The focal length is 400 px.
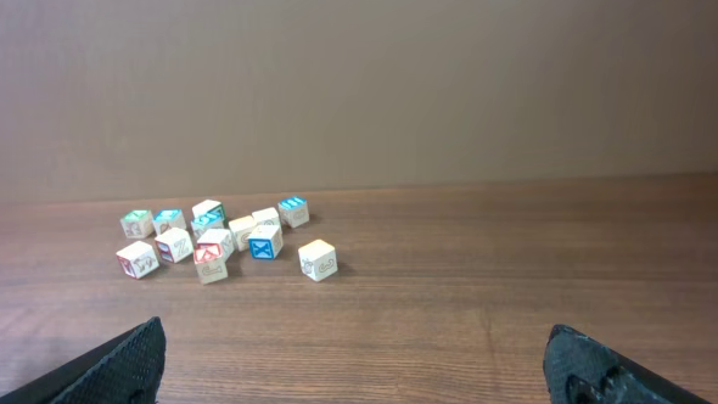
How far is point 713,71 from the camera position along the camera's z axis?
0.516 meters

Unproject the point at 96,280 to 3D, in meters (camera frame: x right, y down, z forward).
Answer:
(-0.309, 0.092, 0.459)

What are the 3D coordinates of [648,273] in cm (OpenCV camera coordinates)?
(28.4, 7.0, 38.8)

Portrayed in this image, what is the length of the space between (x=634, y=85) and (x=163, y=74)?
26.31 inches

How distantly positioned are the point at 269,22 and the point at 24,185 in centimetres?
55.1

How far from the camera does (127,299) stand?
0.420 m

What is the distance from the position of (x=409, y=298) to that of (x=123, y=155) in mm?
545

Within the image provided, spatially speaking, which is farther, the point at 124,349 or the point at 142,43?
the point at 142,43

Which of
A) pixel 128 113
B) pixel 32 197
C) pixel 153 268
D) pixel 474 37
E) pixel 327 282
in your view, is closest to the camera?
pixel 327 282

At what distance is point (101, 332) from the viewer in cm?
37.6

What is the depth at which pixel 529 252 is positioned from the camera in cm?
43.6

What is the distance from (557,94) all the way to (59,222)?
30.67 inches

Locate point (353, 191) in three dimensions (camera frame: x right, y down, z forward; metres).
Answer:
(-0.009, -0.016, 0.625)

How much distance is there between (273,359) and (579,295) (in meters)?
0.283

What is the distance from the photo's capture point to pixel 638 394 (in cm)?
6.6

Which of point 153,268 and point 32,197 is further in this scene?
point 32,197

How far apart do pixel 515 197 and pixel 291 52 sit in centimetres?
37.6

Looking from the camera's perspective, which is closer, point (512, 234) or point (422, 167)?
point (512, 234)

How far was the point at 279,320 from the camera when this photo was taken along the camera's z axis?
1.218ft

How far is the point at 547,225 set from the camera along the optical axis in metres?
0.483

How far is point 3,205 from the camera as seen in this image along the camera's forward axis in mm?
707

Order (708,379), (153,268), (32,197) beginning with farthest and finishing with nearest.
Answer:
(32,197)
(153,268)
(708,379)

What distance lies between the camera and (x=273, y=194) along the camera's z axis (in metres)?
0.644
